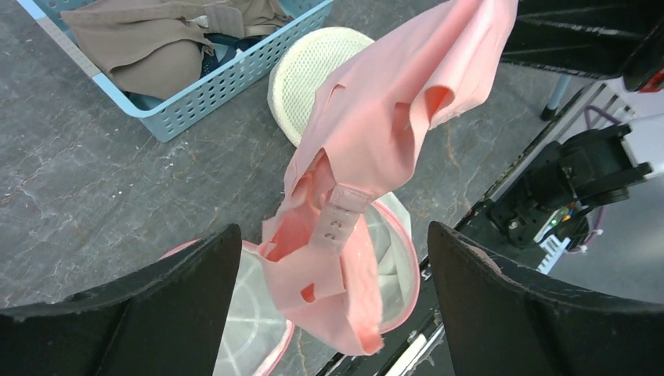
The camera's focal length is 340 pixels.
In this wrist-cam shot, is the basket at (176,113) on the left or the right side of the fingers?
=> left
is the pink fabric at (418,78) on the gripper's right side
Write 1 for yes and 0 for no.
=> 1
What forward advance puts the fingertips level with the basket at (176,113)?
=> approx. 21.3cm
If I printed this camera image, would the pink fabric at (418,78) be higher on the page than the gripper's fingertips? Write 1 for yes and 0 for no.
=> 1
